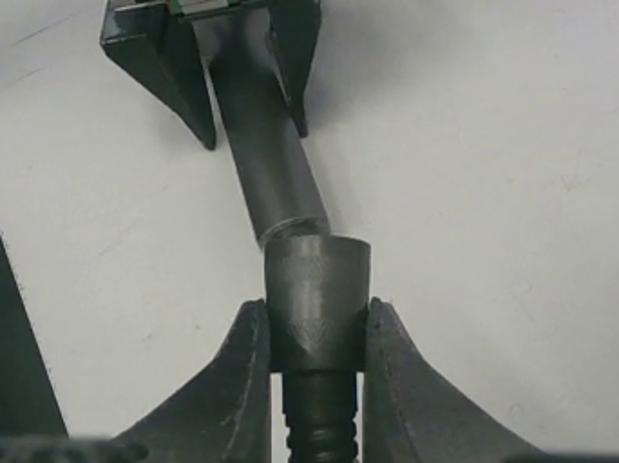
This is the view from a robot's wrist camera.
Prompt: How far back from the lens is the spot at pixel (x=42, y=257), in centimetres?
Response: 34 centimetres

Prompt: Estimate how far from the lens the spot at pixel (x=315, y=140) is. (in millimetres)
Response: 346 millimetres

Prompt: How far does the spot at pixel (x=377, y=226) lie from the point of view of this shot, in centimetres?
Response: 30 centimetres

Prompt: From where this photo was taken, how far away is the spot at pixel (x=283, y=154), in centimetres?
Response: 31 centimetres

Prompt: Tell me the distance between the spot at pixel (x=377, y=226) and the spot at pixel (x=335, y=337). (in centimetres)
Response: 17 centimetres

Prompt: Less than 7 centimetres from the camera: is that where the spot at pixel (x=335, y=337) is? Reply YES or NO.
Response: NO

